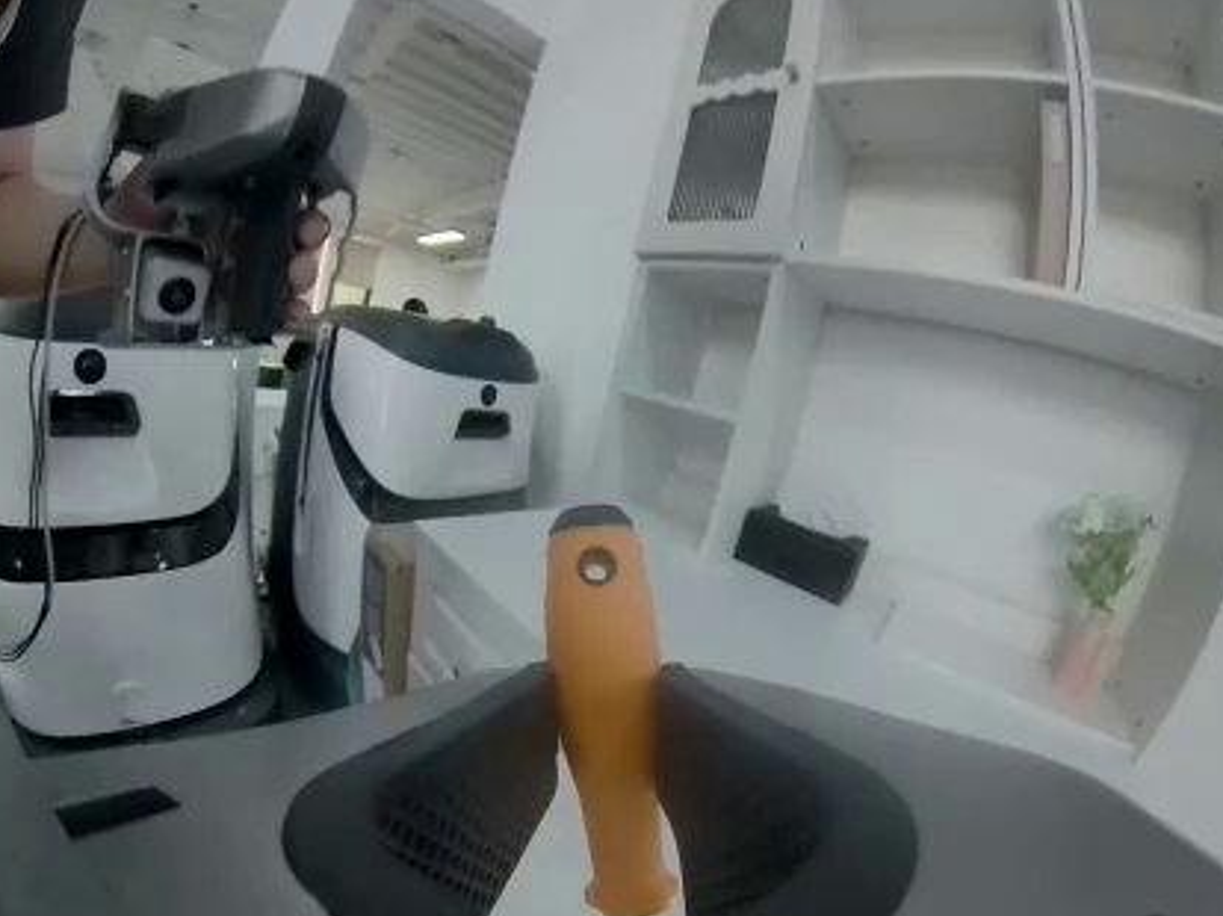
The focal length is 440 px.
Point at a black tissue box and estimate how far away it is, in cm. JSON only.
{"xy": [813, 562], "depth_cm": 68.7}
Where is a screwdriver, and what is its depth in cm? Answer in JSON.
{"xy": [604, 639], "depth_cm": 10.2}
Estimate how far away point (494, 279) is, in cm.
158.6
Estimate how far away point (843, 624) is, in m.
0.596
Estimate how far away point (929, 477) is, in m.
0.692
